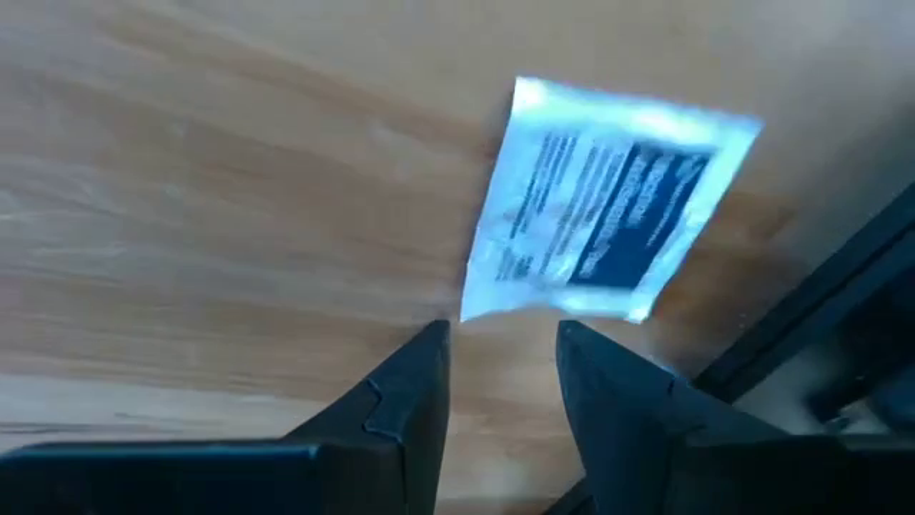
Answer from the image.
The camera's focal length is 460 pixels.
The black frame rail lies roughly 0.101m from the fingertips.
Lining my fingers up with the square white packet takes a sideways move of 0.022m right.
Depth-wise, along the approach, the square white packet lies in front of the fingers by 0.008m.
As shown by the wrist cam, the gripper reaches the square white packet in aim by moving up.
